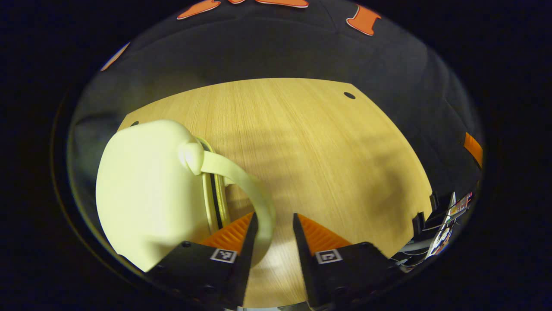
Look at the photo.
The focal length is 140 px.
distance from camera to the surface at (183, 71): 324 millimetres
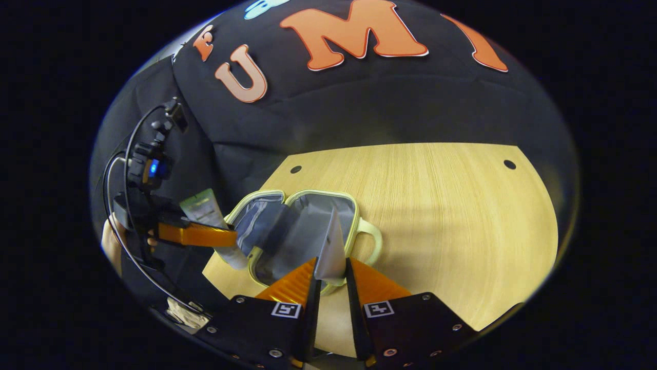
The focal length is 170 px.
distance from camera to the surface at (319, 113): 572 millimetres
